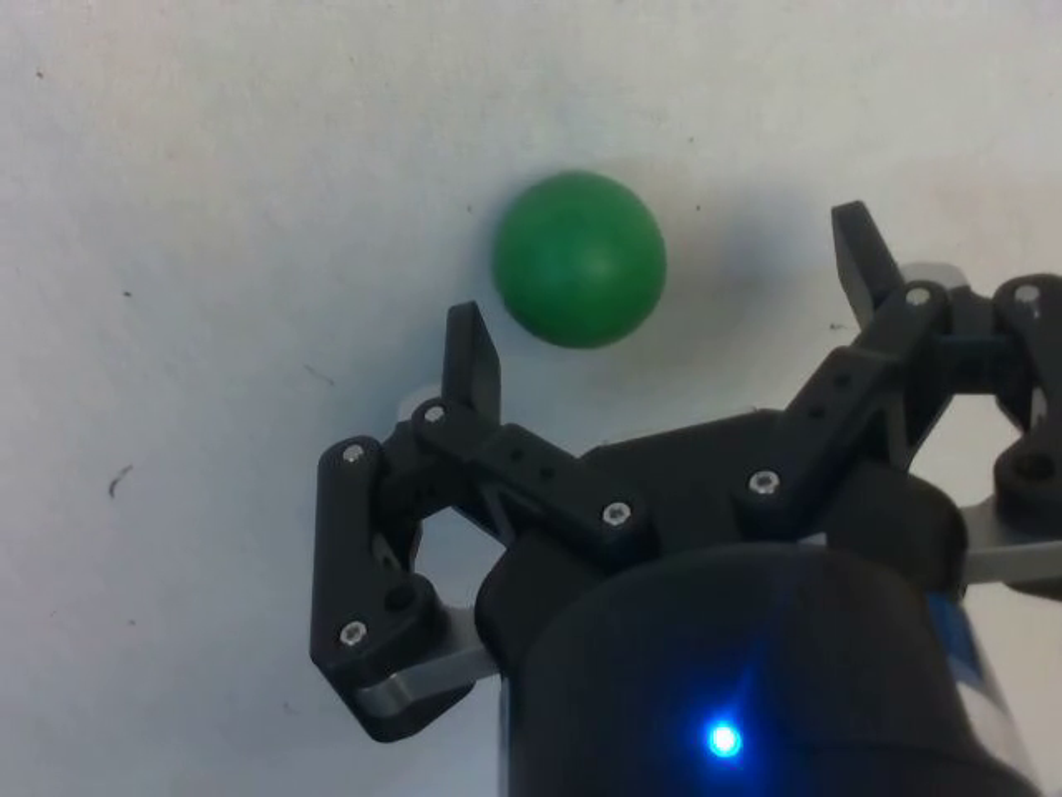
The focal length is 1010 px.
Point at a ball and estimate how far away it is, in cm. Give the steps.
Position in the image: (581, 259)
Edges: (579, 171), (579, 347)
Apparent size = 347 - 171 = 176 px
Real size ≈ 4.3 cm
Depth = focal length * real size / apparent size = 1010 * 4.3 / 176 = 24.7 cm
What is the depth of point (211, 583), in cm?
35.2
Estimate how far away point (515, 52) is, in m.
0.241
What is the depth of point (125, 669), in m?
0.380
